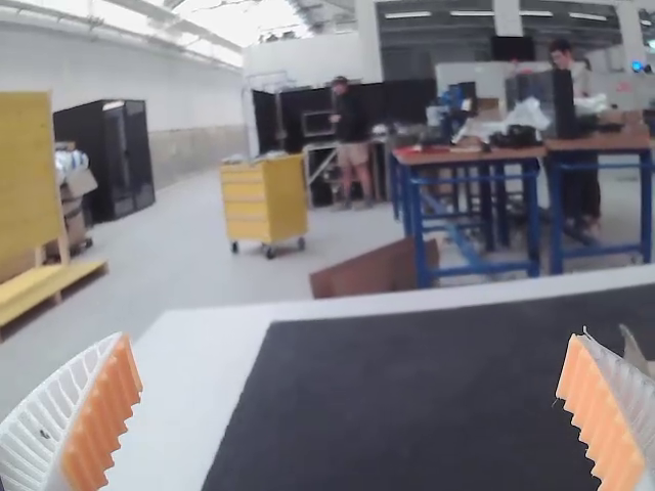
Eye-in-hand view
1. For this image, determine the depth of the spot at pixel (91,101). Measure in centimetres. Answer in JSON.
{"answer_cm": 574.3}
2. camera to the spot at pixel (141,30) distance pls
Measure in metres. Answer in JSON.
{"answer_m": 6.364}
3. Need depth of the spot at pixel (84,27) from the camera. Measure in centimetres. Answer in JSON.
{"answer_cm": 554.5}
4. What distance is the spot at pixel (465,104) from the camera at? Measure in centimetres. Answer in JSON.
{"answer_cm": 339.2}
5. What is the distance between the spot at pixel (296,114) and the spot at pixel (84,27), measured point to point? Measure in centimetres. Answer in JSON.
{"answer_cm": 295.3}
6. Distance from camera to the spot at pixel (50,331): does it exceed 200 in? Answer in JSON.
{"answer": false}
